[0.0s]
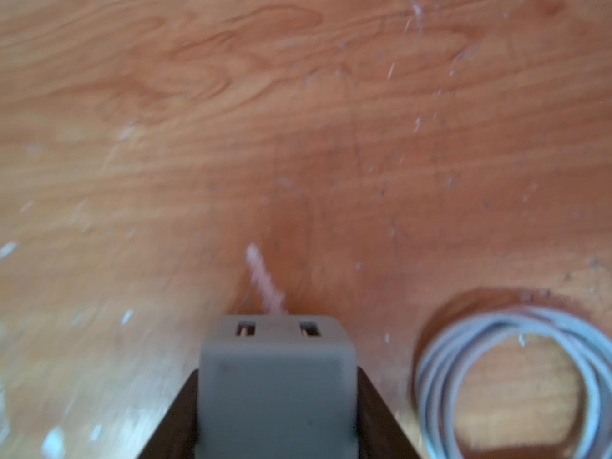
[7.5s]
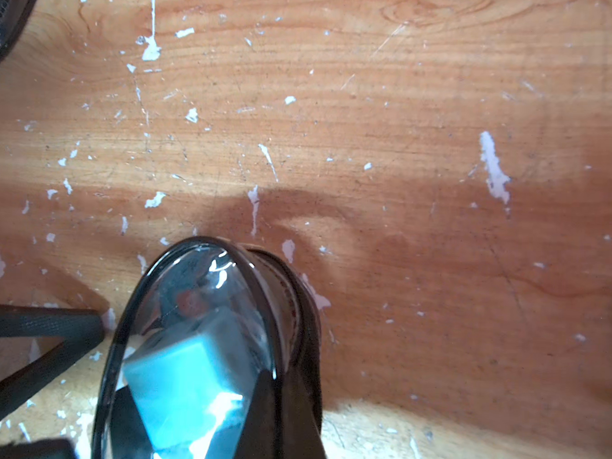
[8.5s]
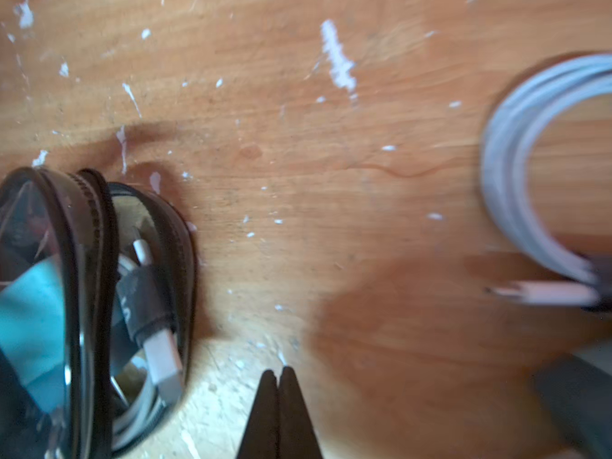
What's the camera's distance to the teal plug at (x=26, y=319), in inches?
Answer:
3.8 in
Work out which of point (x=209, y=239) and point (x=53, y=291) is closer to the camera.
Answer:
point (x=53, y=291)
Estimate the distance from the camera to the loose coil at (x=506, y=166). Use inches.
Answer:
3.9 in
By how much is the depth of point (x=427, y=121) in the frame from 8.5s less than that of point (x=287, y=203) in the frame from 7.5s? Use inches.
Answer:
1.2 in
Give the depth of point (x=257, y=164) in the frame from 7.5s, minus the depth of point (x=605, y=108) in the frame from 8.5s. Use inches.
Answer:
1.7 in
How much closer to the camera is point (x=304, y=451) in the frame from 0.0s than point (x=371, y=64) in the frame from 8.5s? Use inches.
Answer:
1.5 in
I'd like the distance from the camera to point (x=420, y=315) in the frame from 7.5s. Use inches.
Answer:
5.2 in
